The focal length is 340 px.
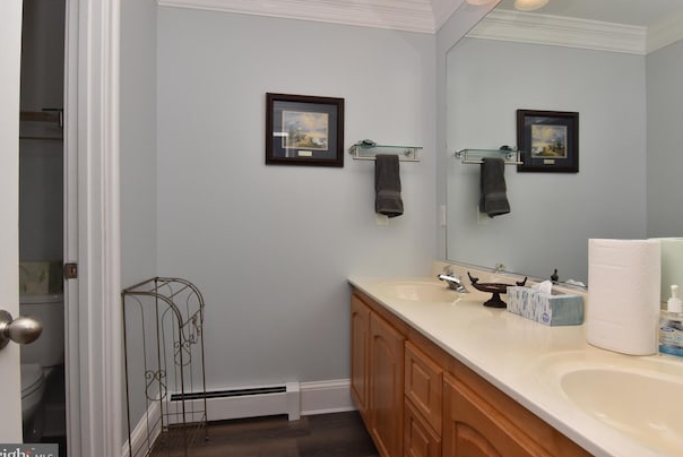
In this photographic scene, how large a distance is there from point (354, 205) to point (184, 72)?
1.18 metres

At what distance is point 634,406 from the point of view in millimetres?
720

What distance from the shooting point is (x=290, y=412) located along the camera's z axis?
187cm

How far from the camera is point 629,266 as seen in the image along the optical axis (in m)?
0.83

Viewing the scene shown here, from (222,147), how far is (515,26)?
157cm

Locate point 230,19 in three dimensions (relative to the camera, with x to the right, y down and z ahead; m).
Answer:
(-0.62, -1.16, 1.87)

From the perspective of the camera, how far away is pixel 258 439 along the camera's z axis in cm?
170

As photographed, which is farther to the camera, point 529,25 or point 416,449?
point 529,25

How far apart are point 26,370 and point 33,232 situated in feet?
2.11

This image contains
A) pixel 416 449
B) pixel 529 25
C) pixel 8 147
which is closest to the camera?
pixel 8 147

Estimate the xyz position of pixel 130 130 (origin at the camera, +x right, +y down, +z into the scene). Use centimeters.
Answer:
(-93, -43, 148)

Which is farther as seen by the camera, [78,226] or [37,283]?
[37,283]

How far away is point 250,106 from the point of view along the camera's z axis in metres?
1.90

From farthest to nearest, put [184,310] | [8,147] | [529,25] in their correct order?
1. [184,310]
2. [529,25]
3. [8,147]

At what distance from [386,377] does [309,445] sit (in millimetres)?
638

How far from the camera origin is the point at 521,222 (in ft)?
5.09

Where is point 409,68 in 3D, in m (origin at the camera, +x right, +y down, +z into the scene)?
(0.42, -0.99, 2.08)

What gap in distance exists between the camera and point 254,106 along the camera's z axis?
190cm

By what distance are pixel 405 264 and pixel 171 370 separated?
1.45 metres

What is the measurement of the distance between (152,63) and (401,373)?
1895 mm

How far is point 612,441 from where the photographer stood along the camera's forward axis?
1.57 ft

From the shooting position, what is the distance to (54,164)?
63.6 inches

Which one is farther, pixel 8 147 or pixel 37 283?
pixel 37 283
